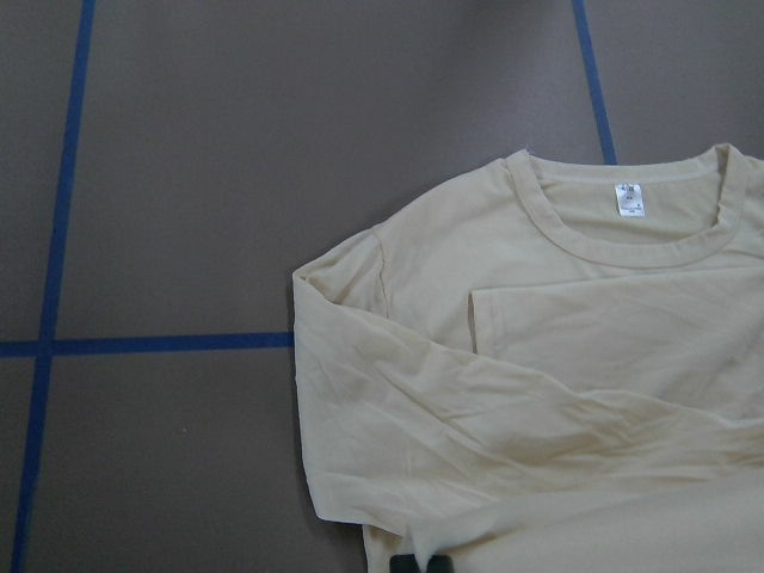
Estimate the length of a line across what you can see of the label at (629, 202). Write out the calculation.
True size ≈ 2.5 cm
Edges: (627, 184), (632, 216)
Apparent size = √((632 − 627)² + (216 − 184)²) = 32 px
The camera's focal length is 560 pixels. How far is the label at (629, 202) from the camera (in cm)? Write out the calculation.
Depth = focal length × true size ÷ apparent size = 560 × 2.5 ÷ 32 = 43.8 cm
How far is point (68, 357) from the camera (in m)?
0.35
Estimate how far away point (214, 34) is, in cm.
43.2
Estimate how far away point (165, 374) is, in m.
0.35
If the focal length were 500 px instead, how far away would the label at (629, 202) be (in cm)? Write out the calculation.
Depth = focal length × true size ÷ apparent size = 500 × 2.5 ÷ 32 = 39.1 cm
